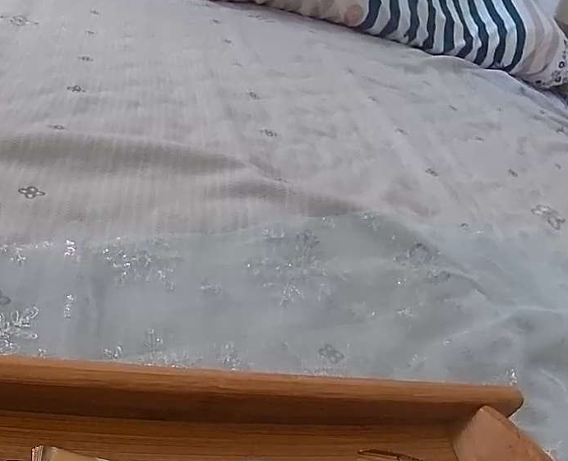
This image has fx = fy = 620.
[request] Need depth of pixel (x=178, y=248) from the camera. Tell me briefly.
[reply] Approximately 29.6 centimeters.
[request] What depth would a depth sensor at the camera report for the wooden tray near (x=60, y=375)? Tell me briefly.
[reply] Estimated at 18.1 centimeters.
[request] 20 centimeters — is the grey bedspread near (x=60, y=136) closer than that to the camera? (Y/N)
[reply] N
[request] dist the grey bedspread near (x=60, y=136) to the wooden tray near (x=60, y=375)? Tell me briefly.
[reply] Approximately 20.1 centimeters.
[request] Under 30 centimeters from the camera, pixel (x=290, y=154)? (Y/N)
[reply] N
[request] How far off is pixel (x=462, y=247) from whoever took this picture? Answer in a sentence.
[reply] I'd say 40.8 centimeters.
[request] Depth to pixel (x=348, y=308), please. Answer in a sentence.
[reply] That's 30.4 centimeters.
[request] depth of pixel (x=468, y=213) relative to pixel (x=382, y=431), how much more
Tell me briefly.
[reply] Just about 25.4 centimeters.
